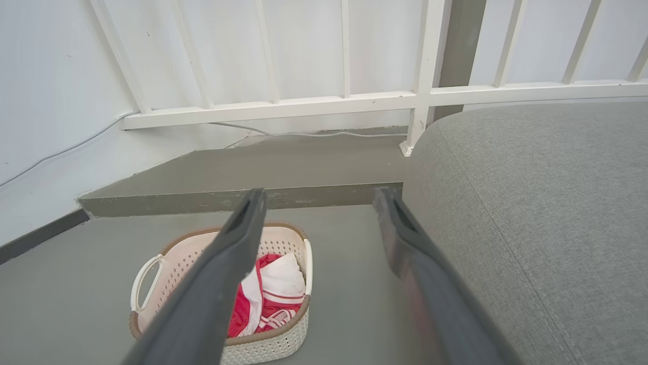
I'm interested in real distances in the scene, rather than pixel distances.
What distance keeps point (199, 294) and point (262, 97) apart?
1.018m

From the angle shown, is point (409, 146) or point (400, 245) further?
point (409, 146)

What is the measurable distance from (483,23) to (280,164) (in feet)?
2.519

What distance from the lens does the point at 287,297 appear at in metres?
0.531

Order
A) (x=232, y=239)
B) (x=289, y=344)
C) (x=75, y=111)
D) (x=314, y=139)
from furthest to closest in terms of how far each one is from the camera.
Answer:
(x=314, y=139) > (x=75, y=111) > (x=289, y=344) > (x=232, y=239)

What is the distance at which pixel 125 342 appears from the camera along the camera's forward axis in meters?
0.530

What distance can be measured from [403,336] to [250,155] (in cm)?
69.7

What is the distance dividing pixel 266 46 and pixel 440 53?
620mm

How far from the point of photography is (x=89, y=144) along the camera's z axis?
29.89 inches

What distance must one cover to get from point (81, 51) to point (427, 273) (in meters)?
0.955

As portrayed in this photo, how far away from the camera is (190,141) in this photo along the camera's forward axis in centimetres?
97.6

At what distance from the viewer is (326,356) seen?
49.1 cm

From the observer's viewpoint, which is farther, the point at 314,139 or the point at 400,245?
the point at 314,139

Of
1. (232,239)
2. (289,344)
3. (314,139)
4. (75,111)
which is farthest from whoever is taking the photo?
(314,139)

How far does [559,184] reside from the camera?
29.9 cm

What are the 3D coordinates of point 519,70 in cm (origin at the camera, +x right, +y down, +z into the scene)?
(58.5, -33.4, 81.6)

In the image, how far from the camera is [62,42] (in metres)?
0.623

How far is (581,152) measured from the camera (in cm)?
32.6

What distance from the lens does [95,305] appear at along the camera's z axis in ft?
1.960

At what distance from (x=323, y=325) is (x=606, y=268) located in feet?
1.438

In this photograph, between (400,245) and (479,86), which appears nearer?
(400,245)

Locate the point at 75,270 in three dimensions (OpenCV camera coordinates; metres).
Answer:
(-0.651, 0.231, 0.679)

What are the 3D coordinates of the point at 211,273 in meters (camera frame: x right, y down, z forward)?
(-0.030, 0.024, 0.072)
